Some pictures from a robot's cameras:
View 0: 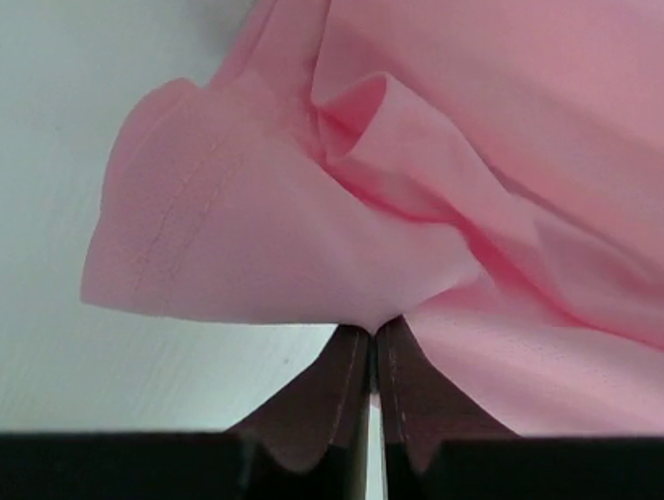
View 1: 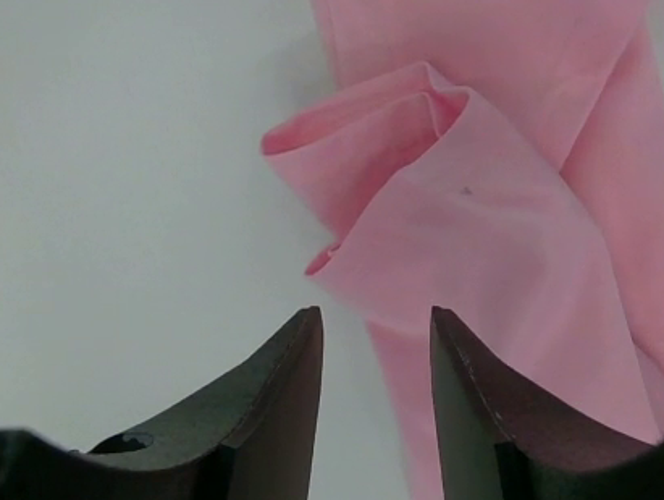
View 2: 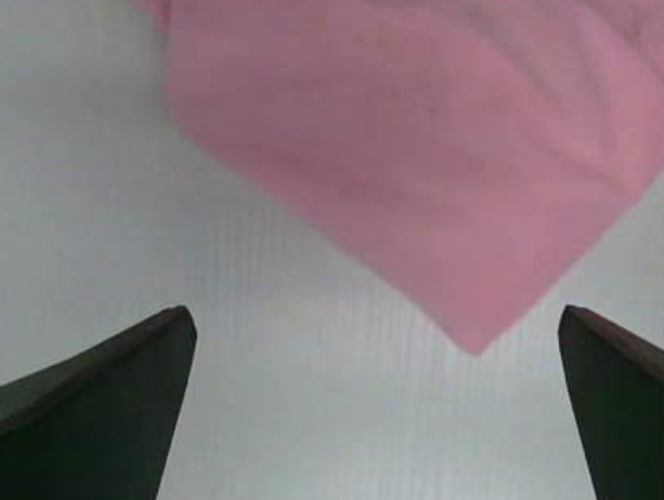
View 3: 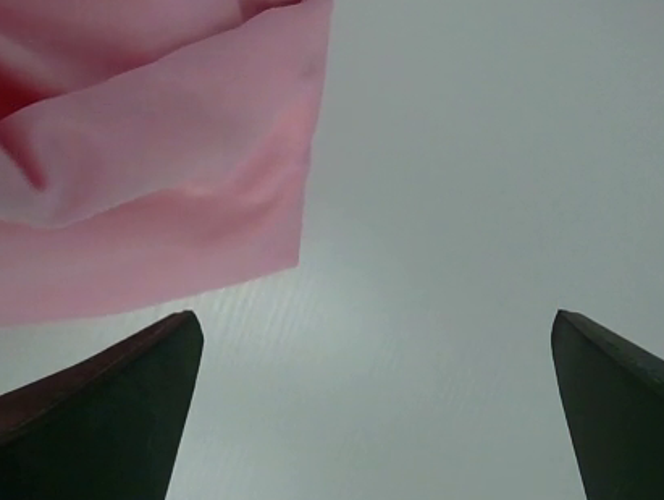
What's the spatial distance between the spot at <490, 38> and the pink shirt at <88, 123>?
25.1 centimeters.

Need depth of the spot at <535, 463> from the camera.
43.7 centimeters.

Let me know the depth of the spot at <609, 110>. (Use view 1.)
24.2 centimeters.

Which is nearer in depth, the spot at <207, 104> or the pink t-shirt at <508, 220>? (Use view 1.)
The pink t-shirt at <508, 220>.

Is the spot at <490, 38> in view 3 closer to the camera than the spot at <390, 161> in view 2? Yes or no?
No.

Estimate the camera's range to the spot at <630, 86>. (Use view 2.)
26.0 centimeters.

